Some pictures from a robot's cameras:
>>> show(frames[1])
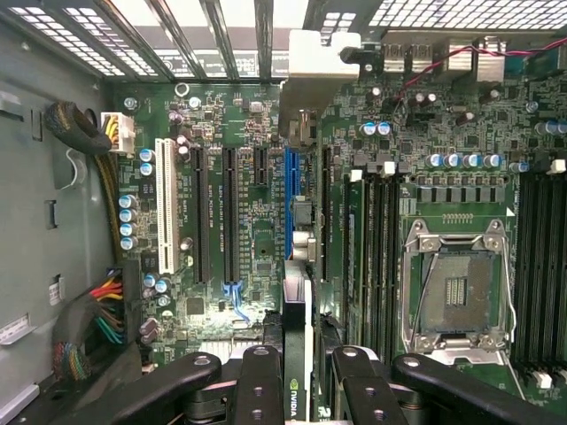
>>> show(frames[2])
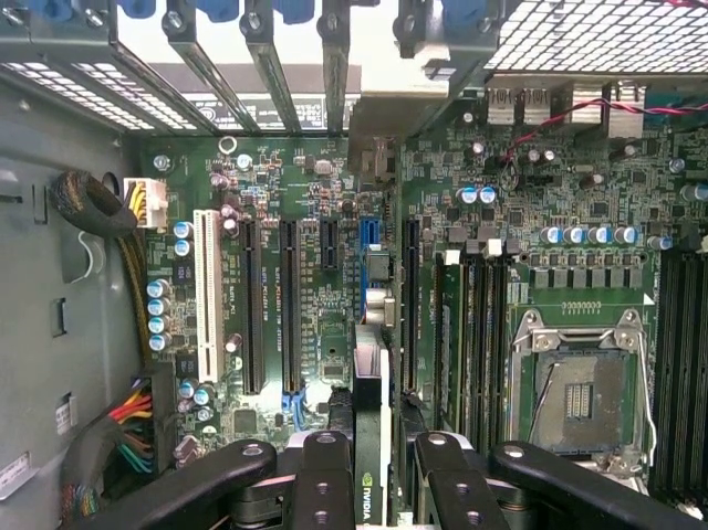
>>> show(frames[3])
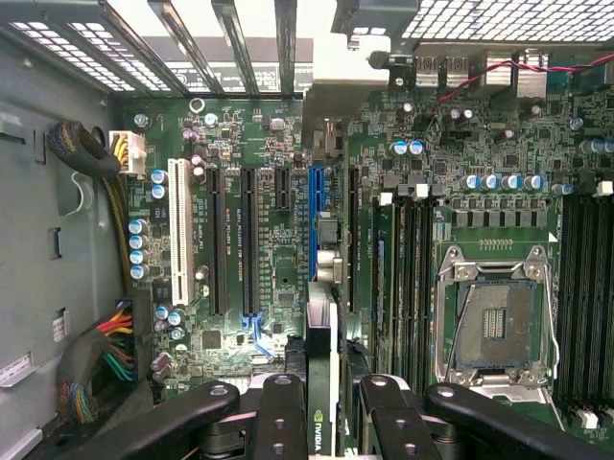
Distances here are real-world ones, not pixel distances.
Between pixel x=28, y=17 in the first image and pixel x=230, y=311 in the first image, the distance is 18.9 cm.
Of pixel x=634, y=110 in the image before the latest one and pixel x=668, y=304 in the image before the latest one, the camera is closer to pixel x=634, y=110 in the image before the latest one.
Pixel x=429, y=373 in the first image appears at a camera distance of 8.9 cm.
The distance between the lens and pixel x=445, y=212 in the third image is 23.8 cm.
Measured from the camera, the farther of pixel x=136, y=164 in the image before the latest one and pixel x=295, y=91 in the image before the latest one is pixel x=136, y=164 in the image before the latest one.
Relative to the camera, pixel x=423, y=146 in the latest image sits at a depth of 23.5 cm.
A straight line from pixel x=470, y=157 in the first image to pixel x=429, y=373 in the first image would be 18.4 cm long.
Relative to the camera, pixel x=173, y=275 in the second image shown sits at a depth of 22.2 cm.
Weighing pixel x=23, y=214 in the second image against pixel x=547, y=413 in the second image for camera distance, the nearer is pixel x=23, y=214 in the second image.
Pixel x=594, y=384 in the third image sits 25.0 cm from the camera.
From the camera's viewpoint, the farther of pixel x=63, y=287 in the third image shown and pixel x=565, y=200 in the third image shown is pixel x=565, y=200 in the third image shown.
